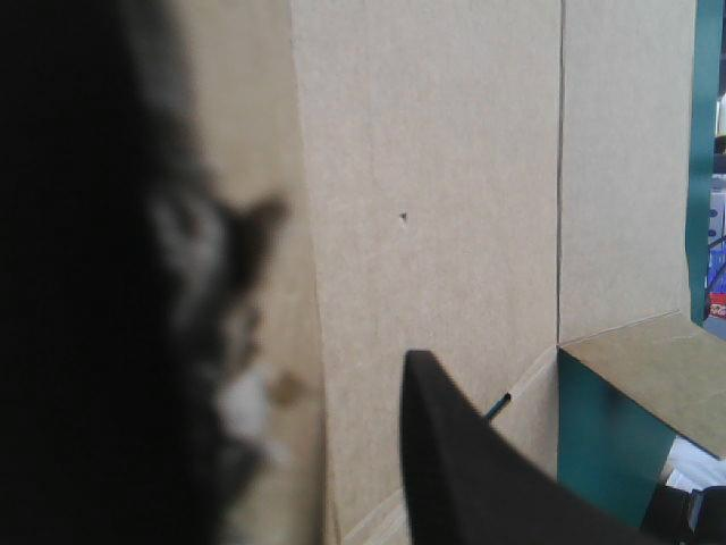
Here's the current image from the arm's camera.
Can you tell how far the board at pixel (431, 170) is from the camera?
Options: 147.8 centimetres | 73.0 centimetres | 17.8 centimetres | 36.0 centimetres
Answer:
17.8 centimetres
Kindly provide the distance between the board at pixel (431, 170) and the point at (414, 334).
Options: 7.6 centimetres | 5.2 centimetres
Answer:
5.2 centimetres
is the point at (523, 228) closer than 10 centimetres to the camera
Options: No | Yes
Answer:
No
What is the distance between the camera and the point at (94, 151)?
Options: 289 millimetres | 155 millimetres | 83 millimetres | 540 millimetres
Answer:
83 millimetres
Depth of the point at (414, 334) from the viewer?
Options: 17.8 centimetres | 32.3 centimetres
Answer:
17.8 centimetres
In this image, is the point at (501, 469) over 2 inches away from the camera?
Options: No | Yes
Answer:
Yes
